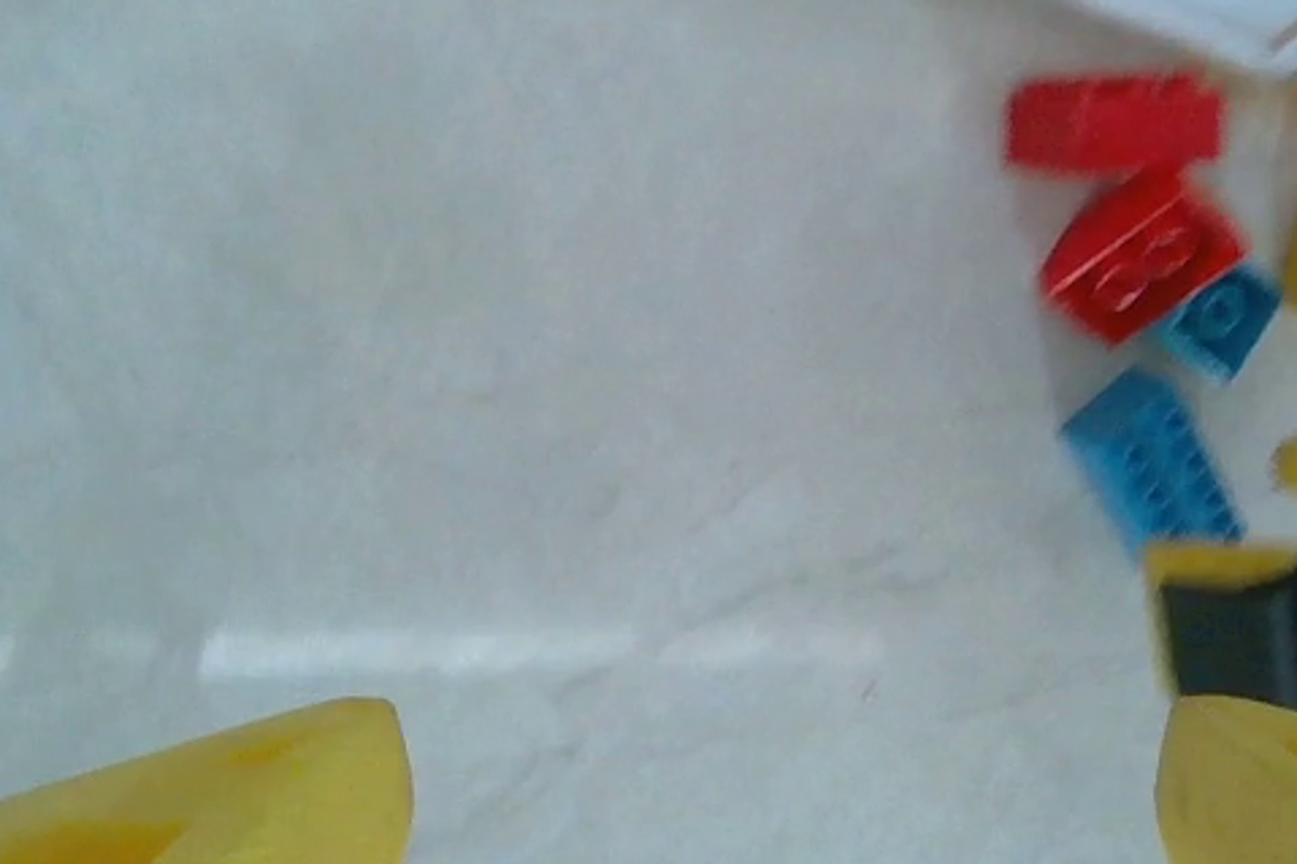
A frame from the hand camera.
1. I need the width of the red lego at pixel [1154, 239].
Approximately 4.9 cm.
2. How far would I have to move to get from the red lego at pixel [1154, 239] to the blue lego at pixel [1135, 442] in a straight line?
Approximately 6.0 cm.
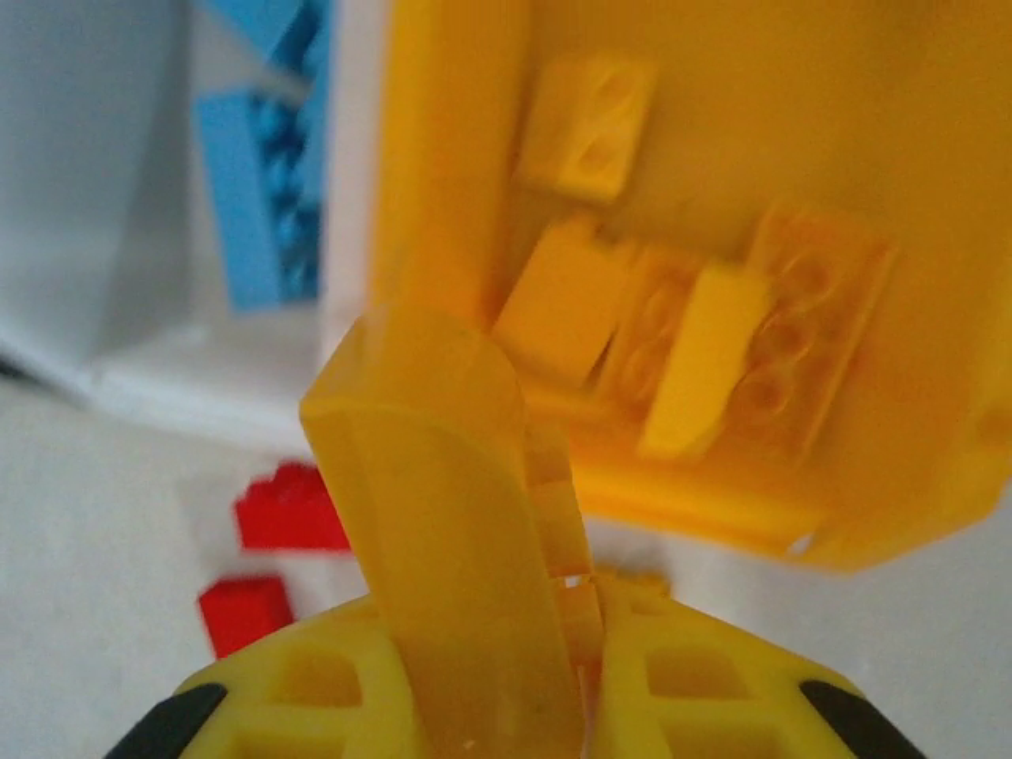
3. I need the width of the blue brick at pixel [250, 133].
Approximately 2.6 cm.
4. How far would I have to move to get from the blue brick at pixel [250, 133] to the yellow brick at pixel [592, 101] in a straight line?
Approximately 9.7 cm.
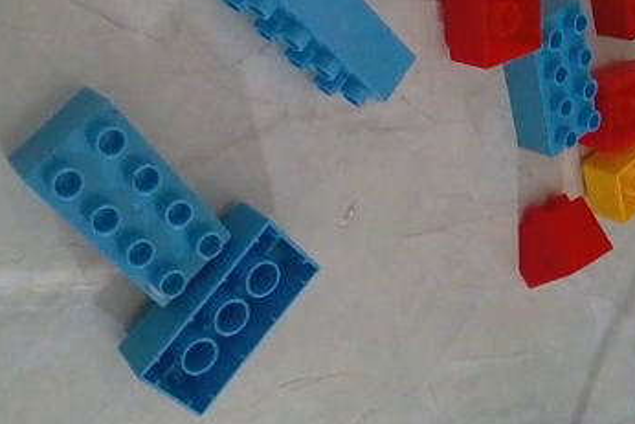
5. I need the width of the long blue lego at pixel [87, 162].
Approximately 3.1 cm.
